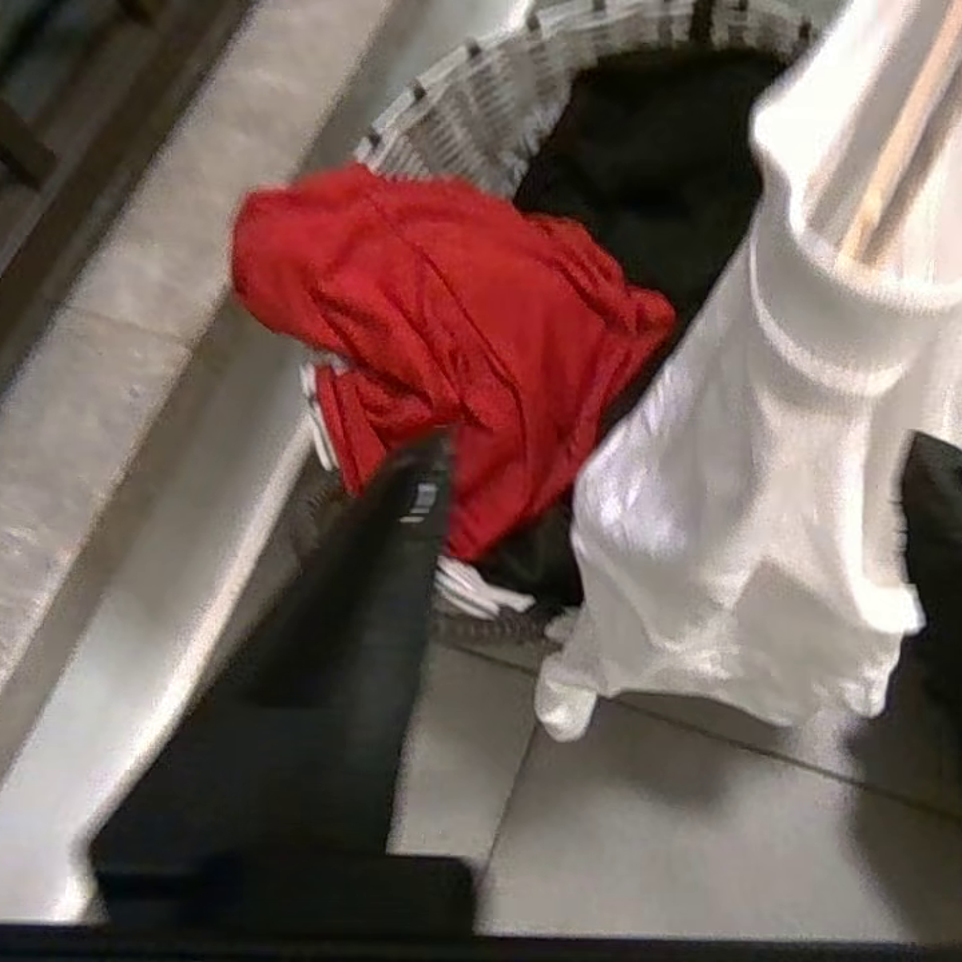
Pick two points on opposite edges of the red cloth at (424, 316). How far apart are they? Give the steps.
Physical size ≈ 15.2 cm
Edges: (338, 451), (499, 200)
Size in the image = sqrt((499 - 338)^2 + (451 - 200)^2) = 298 px
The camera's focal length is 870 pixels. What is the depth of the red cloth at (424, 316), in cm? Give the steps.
Depth = focal length * physical size / size in the image = 870 * 15.2 / 298 = 44.4 cm
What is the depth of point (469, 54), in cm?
49.9
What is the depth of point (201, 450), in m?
0.553
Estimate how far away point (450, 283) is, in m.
0.408
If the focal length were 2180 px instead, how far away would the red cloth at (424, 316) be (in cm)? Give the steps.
Depth = focal length * physical size / size in the image = 2180 * 15.2 / 298 = 111.2 cm
